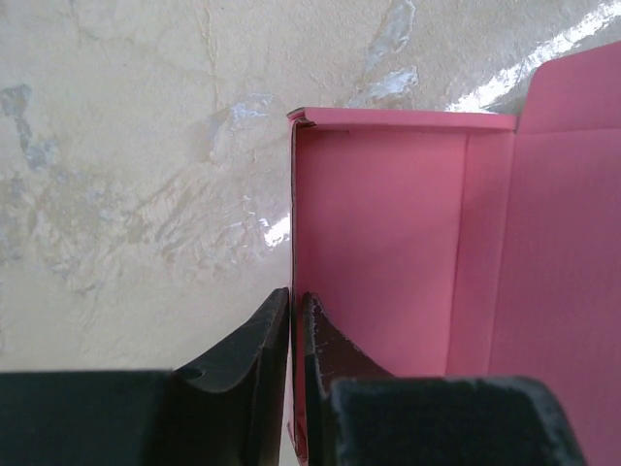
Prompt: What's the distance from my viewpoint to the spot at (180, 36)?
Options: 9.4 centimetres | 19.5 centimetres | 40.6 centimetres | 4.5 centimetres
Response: 19.5 centimetres

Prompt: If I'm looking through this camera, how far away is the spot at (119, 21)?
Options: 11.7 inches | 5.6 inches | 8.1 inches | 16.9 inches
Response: 8.1 inches

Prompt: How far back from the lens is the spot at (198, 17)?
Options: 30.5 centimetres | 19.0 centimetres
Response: 19.0 centimetres

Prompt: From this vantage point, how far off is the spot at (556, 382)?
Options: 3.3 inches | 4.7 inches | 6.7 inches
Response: 4.7 inches

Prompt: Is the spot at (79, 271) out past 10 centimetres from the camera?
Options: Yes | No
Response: Yes

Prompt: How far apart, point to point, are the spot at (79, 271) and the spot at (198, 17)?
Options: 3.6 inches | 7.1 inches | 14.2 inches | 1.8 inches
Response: 7.1 inches

